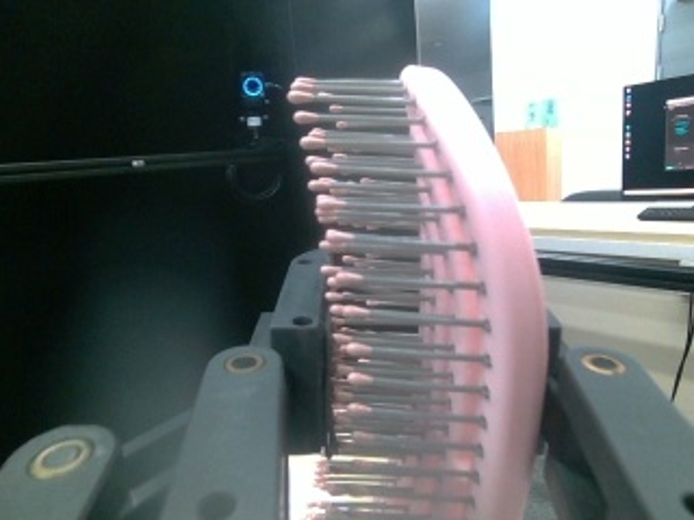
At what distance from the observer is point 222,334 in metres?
1.46

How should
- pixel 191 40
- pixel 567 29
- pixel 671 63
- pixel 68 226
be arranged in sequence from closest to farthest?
pixel 68 226 → pixel 191 40 → pixel 671 63 → pixel 567 29

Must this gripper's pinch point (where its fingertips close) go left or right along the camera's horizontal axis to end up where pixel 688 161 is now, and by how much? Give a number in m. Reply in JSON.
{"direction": "right", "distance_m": 0.987}

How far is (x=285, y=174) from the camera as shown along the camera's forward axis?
1.50 meters

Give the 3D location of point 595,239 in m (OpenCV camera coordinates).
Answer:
(0.627, -0.052, 1.178)

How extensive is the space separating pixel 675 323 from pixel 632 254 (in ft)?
0.74

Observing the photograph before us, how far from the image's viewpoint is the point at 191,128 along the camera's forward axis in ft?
4.33

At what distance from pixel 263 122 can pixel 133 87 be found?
39.0 cm

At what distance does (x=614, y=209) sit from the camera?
4.943ft

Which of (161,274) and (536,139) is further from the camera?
(536,139)

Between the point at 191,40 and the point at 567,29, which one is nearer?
the point at 191,40

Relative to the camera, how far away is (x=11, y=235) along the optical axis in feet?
3.37

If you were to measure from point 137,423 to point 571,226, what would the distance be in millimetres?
1311

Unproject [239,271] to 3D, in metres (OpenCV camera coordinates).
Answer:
(-0.337, 0.037, 1.487)

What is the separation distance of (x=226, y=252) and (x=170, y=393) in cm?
43.9

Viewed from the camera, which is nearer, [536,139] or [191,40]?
[191,40]

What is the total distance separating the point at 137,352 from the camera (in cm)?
126.9

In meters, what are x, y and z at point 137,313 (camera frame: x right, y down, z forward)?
(-0.557, 0.141, 1.258)

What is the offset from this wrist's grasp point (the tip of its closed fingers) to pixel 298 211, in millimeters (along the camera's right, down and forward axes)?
(-163, -160, 1372)

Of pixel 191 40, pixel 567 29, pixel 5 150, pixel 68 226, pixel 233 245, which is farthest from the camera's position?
pixel 567 29

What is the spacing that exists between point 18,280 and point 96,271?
6.45 inches

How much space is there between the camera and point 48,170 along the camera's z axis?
1062 millimetres

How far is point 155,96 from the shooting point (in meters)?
1.23

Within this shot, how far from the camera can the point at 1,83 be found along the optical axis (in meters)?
0.99

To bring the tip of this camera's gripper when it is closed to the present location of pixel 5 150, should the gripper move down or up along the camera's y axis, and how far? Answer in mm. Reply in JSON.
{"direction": "up", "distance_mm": 240}

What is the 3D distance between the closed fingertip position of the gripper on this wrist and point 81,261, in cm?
121.5

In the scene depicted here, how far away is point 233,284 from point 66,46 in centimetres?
75.1
